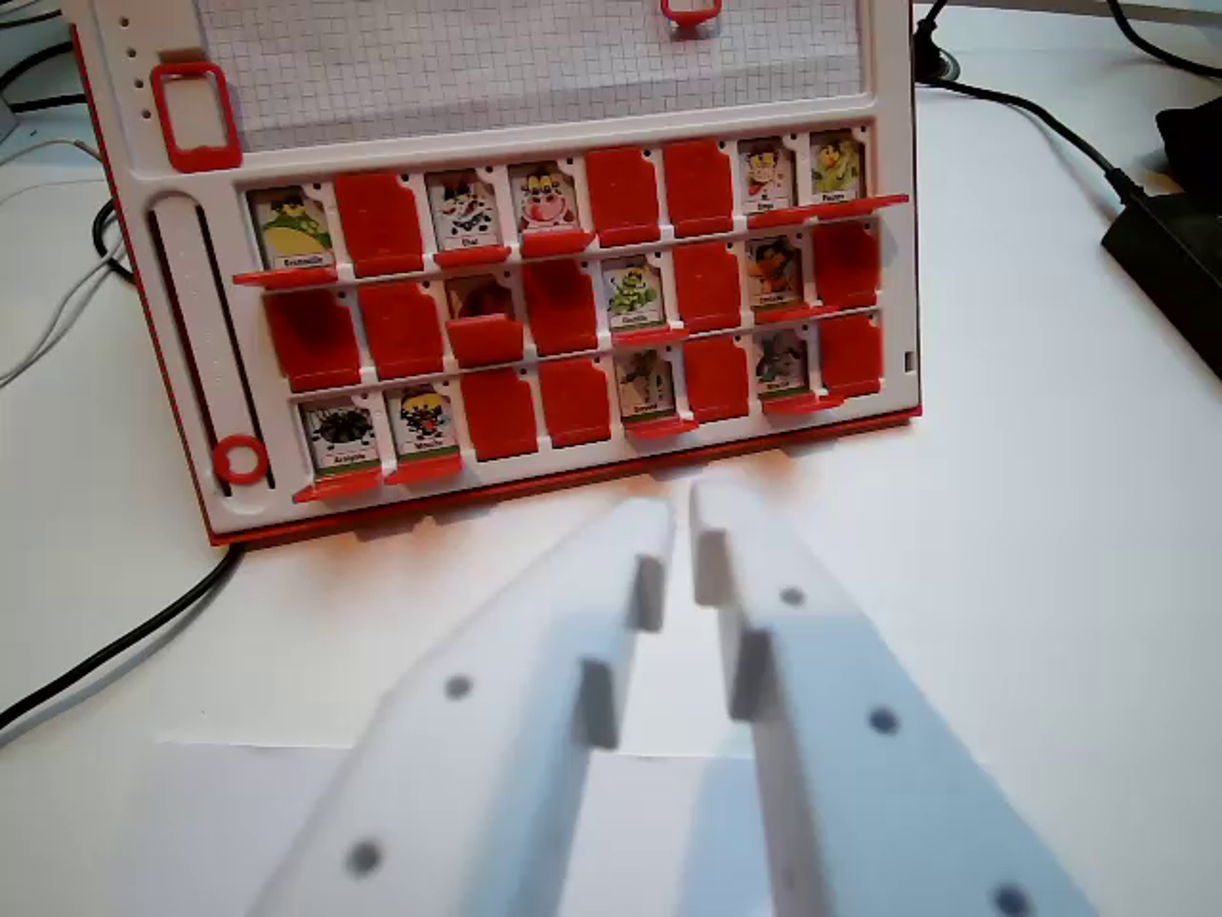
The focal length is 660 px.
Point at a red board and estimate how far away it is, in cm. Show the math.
Position in the image: (379, 220)
Opposite edges: (371, 172), (387, 274)
Apparent size = sqrt((387 - 371)^2 + (274 - 172)^2) = 103 px
Actual size ≈ 3.6 cm
Depth = focal length * actual size / apparent size = 660 * 3.6 / 103 = 23.1 cm
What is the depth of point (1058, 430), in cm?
31.4
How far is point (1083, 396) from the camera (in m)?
0.326
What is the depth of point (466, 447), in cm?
27.0
